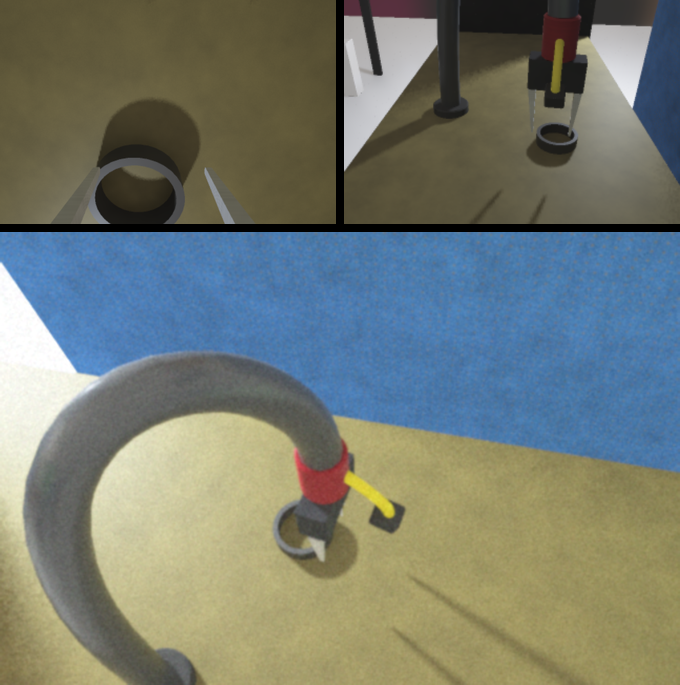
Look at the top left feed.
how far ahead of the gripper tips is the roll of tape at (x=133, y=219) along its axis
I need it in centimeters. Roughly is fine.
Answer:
5 centimeters.
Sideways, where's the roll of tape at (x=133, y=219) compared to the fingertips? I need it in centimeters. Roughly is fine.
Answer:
Left by 2 centimeters.
